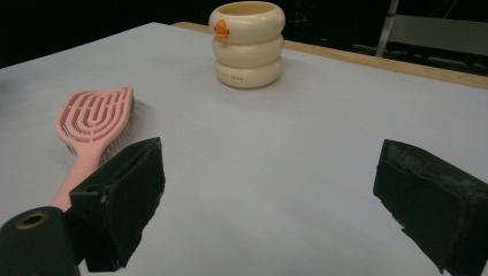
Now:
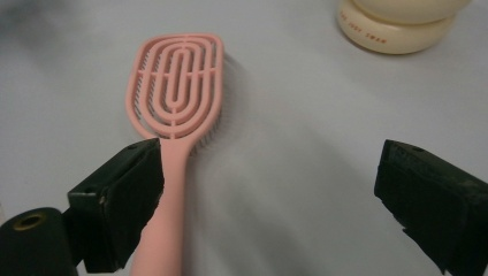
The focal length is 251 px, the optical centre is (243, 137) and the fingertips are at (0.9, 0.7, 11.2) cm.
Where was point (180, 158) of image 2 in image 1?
[95, 153]
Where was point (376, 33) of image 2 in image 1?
[236, 75]
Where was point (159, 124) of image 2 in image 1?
[81, 134]
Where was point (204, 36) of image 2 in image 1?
[120, 88]
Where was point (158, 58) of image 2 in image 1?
[84, 100]
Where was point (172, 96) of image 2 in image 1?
[92, 118]
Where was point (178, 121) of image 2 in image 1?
[96, 131]
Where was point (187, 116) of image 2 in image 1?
[102, 127]
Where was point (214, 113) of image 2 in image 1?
[122, 121]
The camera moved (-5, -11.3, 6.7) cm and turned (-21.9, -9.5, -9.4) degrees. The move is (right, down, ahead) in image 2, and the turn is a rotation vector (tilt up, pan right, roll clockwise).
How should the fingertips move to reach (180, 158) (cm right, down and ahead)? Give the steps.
Match in image 1: (95, 153)
Lens distortion: small
With the camera's turn undone = (95, 153) rotated by (21.9, 9.5, 9.4) degrees = (146, 36)
Parallax in y = 36 - 158 = -122 px
Pixels from centre = 36 - 137 = -101 px
Depth = (focal length * move down - pixels from centre * move ahead) / parallax = (251 * (-11.3) - (-101) * 6.7) / (-122) = (-2836.3 - (-676.7)) / (-122) = -2159.6 / (-122) = 17.7 cm
Right of the camera = (x - centre x) * depth / focal length = (180 - 243) * 17.7 / 251 = -4.4 cm
Down from the camera = (y - centre y) * depth / focal length = (158 - 137) * 17.7 / 251 = 1.5 cm
From the fingertips = (right, down, depth) - fingertips = (-4.4, 1.5, 17.7) - (0.9, 0.7, 11.2) = (-5.3, 0.8, 6.5) cm
Between the fingers? no
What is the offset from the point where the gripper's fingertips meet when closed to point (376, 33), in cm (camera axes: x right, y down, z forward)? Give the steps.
Match in image 1: (236, 75)
Lens distortion: small
With the camera's turn undone = (236, 75) rotated by (21.9, 9.5, 9.4) degrees = (303, -42)
Parallax in y = -42 - 33 = -75 px
Pixels from centre = -42 - 137 = -179 px
Depth = (focal length * move down - pixels from centre * move ahead) / parallax = (251 * (-11.3) - (-179) * 6.7) / (-75) = (-2836.3 - (-1199.3)) / (-75) = -1637 / (-75) = 21.8 cm
Right of the camera = (x - centre x) * depth / focal length = (376 - 243) * 21.8 / 251 = 11.6 cm
Down from the camera = (y - centre y) * depth / focal length = (33 - 137) * 21.8 / 251 = -9.0 cm
From the fingertips = (right, down, depth) - fingertips = (11.6, -9.0, 21.8) - (0.9, 0.7, 11.2) = (10.7, -9.7, 10.6) cm
Between the fingers? no
